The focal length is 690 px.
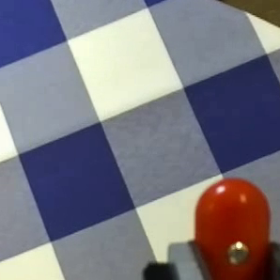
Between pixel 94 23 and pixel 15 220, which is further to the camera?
pixel 94 23

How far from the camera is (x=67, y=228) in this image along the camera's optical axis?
304mm

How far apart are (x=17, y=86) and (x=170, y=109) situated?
73 mm

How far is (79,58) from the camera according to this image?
1.080ft

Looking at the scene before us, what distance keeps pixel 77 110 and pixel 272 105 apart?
89 mm

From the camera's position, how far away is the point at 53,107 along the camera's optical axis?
1.056 ft

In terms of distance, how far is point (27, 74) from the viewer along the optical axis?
32.7 centimetres

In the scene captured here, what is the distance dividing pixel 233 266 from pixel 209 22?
19.7 cm

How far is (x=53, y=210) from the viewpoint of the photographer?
306 millimetres

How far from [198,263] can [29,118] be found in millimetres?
182

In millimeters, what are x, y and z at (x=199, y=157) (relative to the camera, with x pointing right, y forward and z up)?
(26, 312, -8)

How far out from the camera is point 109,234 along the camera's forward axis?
0.30 m

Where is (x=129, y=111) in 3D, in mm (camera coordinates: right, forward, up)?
(-5, 320, 13)

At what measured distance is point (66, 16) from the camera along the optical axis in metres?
0.34

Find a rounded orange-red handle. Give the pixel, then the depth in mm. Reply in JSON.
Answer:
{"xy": [234, 233], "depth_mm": 153}

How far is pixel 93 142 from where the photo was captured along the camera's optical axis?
316 mm
